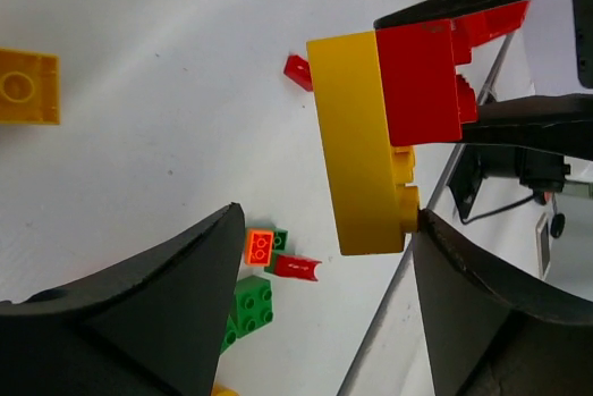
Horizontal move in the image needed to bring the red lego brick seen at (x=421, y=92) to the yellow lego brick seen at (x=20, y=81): left.
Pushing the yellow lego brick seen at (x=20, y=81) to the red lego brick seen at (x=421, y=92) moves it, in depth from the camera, closer
